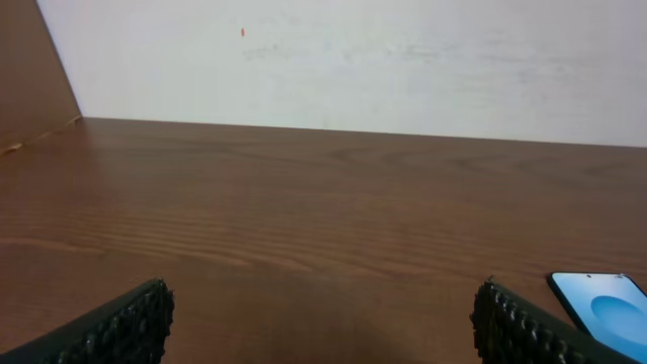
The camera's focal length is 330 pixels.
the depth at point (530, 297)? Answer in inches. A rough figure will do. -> about 12in
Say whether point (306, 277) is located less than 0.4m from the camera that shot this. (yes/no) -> yes
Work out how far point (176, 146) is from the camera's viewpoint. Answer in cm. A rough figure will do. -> about 55cm
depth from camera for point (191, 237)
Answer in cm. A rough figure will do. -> about 36cm
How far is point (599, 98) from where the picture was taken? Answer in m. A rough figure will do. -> about 0.55m
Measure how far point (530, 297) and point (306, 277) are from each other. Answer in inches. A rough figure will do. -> about 8in
